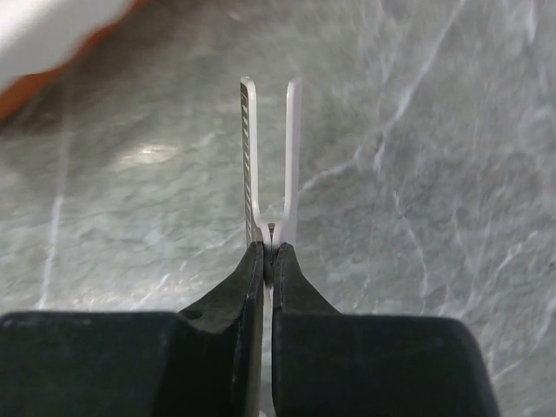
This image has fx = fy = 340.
Distance of the surface at (111,133) from the lens? Roughly is fine. Say it as you would aloud. Answer: Twenty-three centimetres.
Which is closer: the surface at (408,402), the surface at (453,69)? Answer: The surface at (408,402).
What's the camera depth reading for the surface at (484,168)? Roughly is fine. Say it as you would aloud. Answer: Twenty-five centimetres.
The surface at (408,402) is how far from the surface at (484,168)? Roughly is fine. Say it as you would aloud. Answer: Twenty-seven centimetres.
the depth at the surface at (91,254)? Roughly is fine. Say it as you would aloud. Answer: Twenty-four centimetres.
Give me the range from the camera to the surface at (522,253). Roughly is fine. Say it as you would aloud. Answer: Twenty-six centimetres.
